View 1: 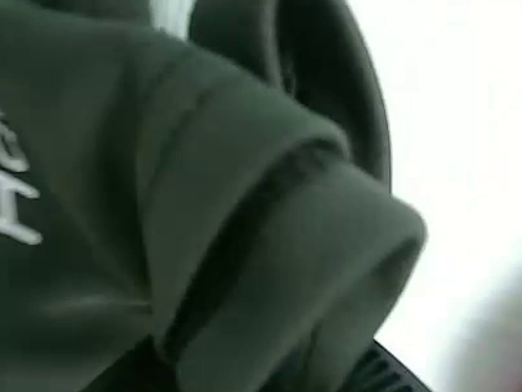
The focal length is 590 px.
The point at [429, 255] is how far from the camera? 6.7 inches
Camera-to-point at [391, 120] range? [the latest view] 6.1 inches
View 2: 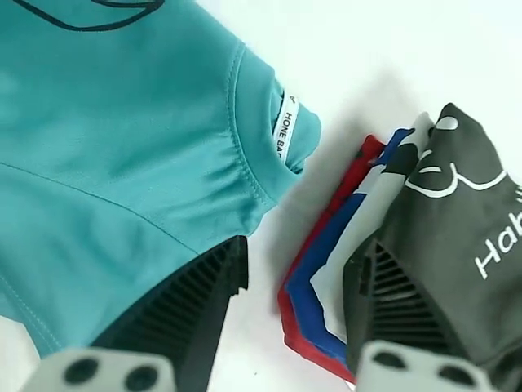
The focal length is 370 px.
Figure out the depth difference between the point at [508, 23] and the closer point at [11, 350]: 3.4 inches
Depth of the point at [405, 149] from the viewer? 8.3 inches
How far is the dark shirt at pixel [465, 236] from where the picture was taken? 7.8 inches
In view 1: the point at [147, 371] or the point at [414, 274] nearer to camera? the point at [147, 371]
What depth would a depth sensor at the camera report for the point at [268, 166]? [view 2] 8.3 inches
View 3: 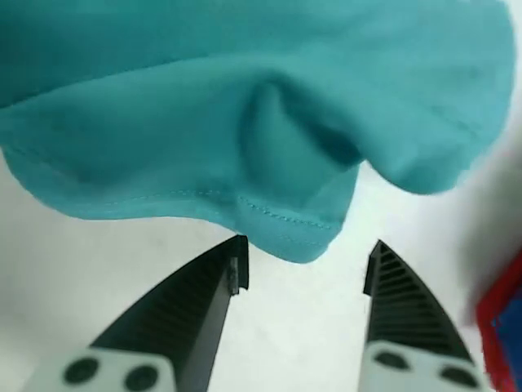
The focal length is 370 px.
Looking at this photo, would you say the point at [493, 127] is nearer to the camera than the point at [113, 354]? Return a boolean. false
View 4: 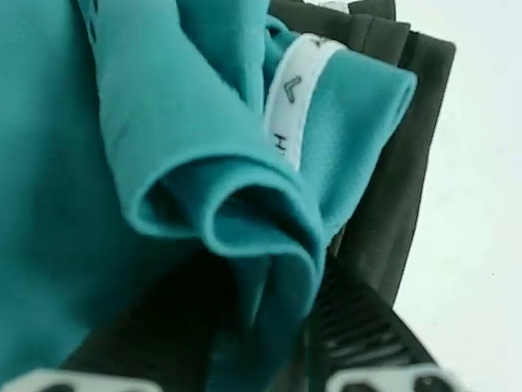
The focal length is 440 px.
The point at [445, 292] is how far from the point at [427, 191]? 2.3 inches
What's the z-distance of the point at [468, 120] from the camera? 9.4 inches
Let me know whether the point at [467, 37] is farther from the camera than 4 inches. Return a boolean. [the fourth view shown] true
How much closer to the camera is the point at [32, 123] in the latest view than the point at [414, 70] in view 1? 1.0 inches
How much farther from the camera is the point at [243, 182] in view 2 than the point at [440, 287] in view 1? 1.7 inches
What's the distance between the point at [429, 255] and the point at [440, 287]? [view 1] 0.5 inches
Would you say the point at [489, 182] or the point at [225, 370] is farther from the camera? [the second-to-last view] the point at [225, 370]
